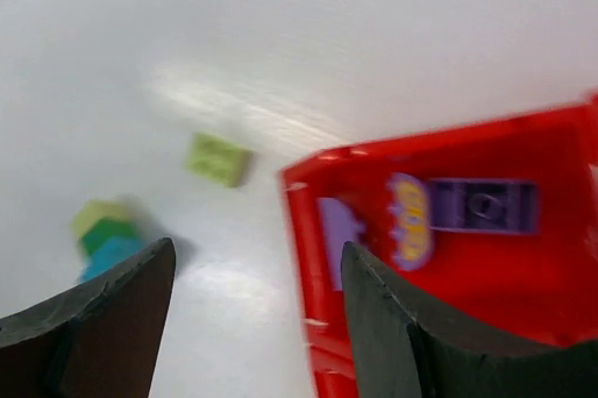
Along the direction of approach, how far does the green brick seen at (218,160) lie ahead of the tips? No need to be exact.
Looks like 16 centimeters.
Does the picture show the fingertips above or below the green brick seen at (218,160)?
The fingertips appear below the green brick seen at (218,160) in the picture.
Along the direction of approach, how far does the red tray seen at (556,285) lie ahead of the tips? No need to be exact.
Looks like 6 centimeters.
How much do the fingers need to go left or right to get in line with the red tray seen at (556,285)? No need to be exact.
About 18 centimeters right.
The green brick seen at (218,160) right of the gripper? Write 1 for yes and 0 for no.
0
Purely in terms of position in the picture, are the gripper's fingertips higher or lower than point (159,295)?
The gripper's fingertips are higher in the picture.
